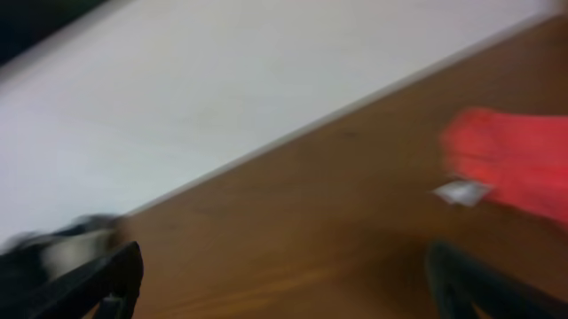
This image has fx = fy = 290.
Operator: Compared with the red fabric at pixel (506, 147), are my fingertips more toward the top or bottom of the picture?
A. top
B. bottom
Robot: B.
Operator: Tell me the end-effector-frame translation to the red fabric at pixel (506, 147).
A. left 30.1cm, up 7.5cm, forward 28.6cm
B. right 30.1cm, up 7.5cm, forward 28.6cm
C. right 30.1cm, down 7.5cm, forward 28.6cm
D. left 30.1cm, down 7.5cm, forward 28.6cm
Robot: C.
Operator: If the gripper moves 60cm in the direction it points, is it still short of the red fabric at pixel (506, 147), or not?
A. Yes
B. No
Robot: B.
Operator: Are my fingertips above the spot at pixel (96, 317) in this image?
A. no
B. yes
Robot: B.
